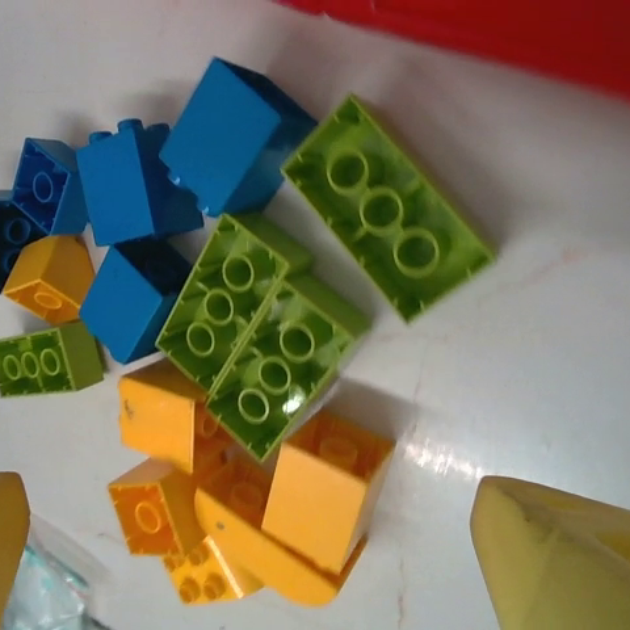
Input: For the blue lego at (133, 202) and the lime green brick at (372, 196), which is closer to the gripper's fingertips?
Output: the lime green brick
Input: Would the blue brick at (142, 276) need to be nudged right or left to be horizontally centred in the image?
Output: right
